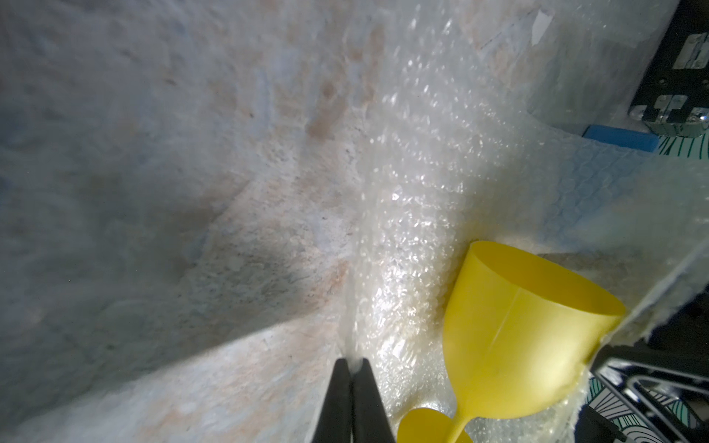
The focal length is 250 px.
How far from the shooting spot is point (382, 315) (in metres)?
0.141

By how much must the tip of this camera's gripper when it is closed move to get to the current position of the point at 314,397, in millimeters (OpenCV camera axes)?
(-20, 39, 43)

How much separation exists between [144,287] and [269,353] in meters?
0.056

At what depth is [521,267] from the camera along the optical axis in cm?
15.0

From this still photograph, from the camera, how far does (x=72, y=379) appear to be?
0.223ft

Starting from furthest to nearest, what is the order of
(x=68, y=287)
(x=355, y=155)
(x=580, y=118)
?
(x=580, y=118) → (x=355, y=155) → (x=68, y=287)

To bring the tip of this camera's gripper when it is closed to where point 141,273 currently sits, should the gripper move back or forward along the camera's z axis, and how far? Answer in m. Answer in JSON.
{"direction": "back", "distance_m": 0.027}

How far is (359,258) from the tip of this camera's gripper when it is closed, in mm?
41

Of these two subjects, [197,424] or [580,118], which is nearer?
[197,424]

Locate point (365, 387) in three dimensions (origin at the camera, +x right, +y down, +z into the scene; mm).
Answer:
(5, 47, 77)

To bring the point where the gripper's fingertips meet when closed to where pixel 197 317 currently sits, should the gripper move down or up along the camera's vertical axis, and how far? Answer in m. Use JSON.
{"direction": "up", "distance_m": 0.022}

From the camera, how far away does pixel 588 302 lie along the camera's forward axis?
0.431ft

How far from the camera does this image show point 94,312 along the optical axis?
2.58 inches

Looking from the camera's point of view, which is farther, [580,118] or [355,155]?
[580,118]

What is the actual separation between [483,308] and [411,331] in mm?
48

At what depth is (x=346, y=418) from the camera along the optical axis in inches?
2.62

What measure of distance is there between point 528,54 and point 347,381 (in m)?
0.175

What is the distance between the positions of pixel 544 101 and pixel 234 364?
0.225 meters

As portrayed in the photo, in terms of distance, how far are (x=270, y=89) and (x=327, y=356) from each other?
11.8 cm

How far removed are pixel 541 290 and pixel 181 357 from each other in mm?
166

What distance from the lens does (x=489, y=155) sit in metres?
0.141

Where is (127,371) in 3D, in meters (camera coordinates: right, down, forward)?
(-0.068, 0.042, 0.076)

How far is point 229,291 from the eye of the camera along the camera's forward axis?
0.280 feet

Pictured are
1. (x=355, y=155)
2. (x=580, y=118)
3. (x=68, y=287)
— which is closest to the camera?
(x=68, y=287)

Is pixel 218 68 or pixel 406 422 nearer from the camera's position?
pixel 218 68

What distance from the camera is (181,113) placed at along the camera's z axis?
61mm

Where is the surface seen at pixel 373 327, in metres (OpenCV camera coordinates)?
(0.013, 0.054, 0.140)
